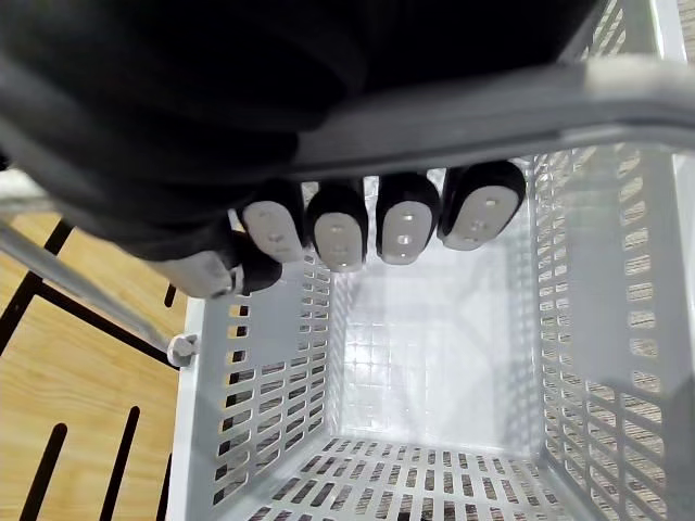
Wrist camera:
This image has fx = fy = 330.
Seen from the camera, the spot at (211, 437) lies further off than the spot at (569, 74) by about 14.7 centimetres.
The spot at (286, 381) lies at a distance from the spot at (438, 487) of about 14.0 centimetres.
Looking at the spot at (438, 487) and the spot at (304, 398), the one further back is the spot at (304, 398).
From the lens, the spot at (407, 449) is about 30.2 centimetres away.
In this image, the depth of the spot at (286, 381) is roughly 27.0 centimetres.
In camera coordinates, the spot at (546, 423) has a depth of 28.1 centimetres.
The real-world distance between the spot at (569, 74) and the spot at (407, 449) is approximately 31.9 centimetres.
